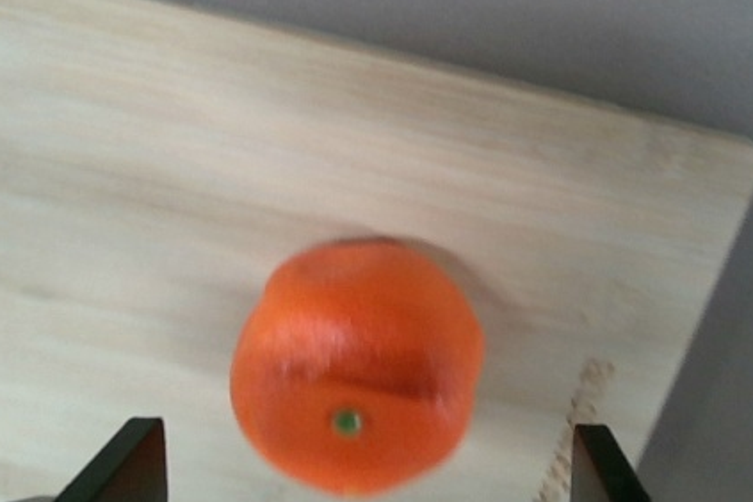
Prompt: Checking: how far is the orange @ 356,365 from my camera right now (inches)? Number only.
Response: 7.2

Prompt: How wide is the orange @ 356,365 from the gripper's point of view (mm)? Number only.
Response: 69

